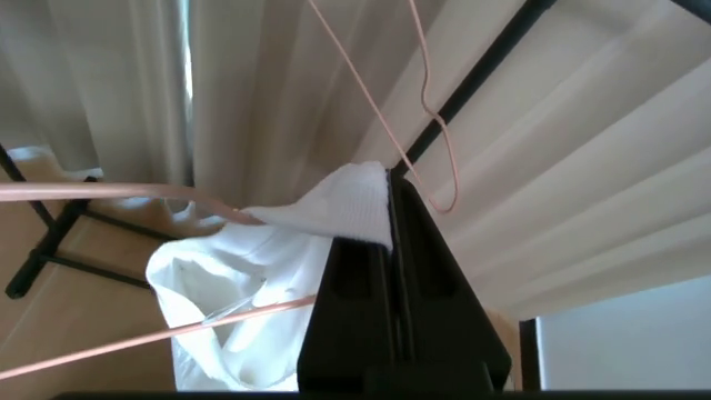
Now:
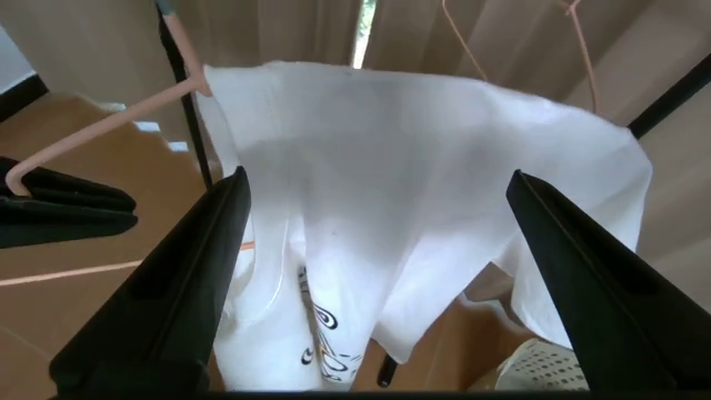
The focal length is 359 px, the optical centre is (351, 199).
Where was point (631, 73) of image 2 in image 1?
[466, 29]
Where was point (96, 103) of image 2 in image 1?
out of view
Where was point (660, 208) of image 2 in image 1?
[500, 159]
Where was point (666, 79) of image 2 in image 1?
[495, 36]
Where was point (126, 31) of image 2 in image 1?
out of view
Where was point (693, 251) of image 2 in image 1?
[526, 194]
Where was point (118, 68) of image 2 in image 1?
out of view
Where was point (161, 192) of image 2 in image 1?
out of view
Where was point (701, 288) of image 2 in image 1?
[532, 224]
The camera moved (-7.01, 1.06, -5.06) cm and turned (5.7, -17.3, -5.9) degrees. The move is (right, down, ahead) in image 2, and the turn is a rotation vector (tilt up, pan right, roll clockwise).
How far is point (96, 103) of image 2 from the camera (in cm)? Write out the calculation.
Match in image 1: out of view, so can't triangulate
Estimated depth ≈ 123.0 cm
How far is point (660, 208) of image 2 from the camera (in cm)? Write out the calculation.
Match in image 1: (500, 159)
Lens distortion: too large to triangulate
Estimated depth ≈ 68.7 cm
